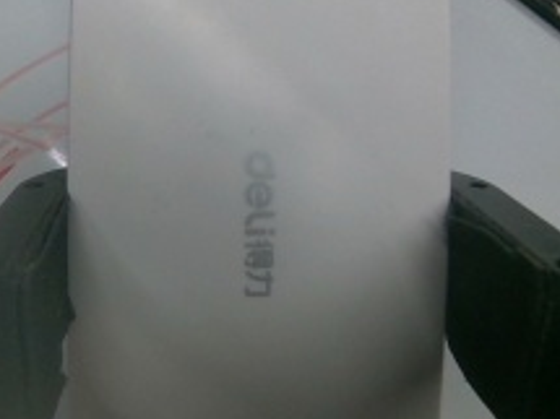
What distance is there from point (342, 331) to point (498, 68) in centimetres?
8.3

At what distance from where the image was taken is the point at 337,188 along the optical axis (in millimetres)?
88

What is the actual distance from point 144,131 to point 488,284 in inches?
2.12

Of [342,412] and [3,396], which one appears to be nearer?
[3,396]

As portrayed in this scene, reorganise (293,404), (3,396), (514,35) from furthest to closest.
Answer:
(514,35) → (293,404) → (3,396)

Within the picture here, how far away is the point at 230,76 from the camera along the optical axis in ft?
0.282

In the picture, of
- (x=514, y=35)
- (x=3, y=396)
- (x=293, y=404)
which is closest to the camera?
(x=3, y=396)

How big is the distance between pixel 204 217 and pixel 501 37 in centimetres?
9.2

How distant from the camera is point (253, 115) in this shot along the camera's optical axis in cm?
8.6

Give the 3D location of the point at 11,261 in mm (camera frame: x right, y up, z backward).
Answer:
(-34, -7, -67)

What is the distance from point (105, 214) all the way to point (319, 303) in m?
0.035

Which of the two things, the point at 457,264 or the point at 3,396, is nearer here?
the point at 3,396

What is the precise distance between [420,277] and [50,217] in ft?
0.185

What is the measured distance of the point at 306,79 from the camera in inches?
3.45

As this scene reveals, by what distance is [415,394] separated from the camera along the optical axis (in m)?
0.093

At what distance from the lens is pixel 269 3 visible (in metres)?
0.087

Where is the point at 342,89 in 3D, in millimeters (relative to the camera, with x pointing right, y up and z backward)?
(9, 18, -88)

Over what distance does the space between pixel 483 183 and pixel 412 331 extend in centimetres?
2.7

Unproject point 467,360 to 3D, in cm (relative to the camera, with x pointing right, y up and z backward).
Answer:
(2.7, -2.2, -8.9)

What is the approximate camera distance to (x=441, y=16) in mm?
91

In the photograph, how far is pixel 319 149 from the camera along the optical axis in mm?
88

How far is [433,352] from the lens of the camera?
0.307 feet
